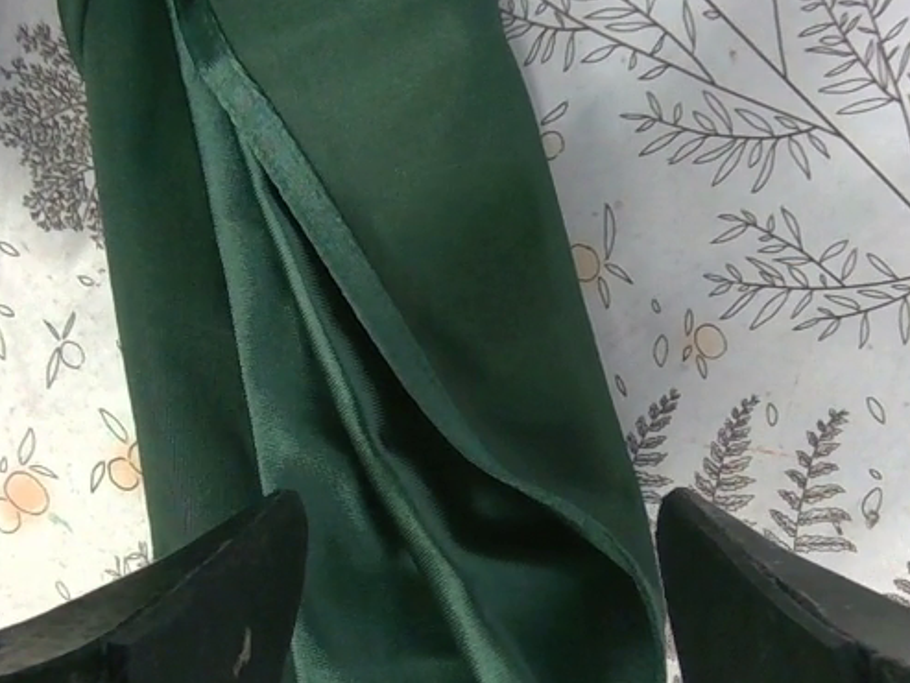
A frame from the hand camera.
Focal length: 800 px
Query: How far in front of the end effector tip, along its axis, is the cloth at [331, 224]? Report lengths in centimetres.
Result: 5.2 centimeters.
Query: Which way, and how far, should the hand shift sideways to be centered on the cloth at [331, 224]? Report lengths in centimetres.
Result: 3.0 centimeters left to line up with the cloth at [331, 224].
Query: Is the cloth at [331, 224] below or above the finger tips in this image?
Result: In the image, the cloth at [331, 224] is above the finger tips.
